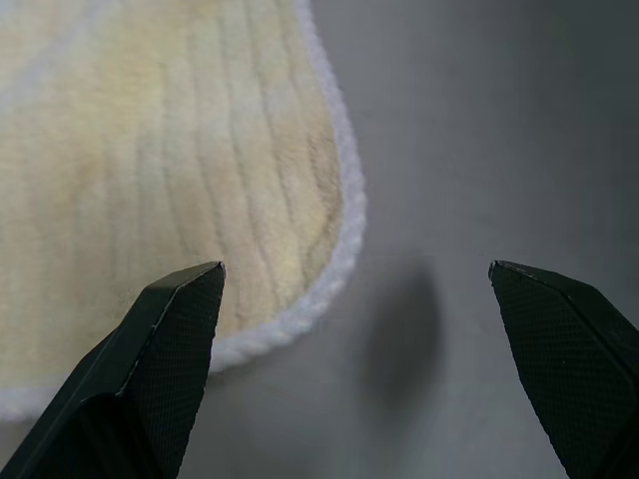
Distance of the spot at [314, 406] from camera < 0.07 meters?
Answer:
No.
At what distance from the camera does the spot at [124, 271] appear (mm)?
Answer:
About 128 millimeters.
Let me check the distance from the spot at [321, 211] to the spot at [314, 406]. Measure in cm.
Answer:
About 6.1 centimeters.
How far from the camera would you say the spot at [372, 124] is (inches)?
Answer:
About 5.5 inches.
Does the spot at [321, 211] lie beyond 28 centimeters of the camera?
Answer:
No.
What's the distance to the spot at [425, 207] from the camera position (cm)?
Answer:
About 13.1 centimeters.
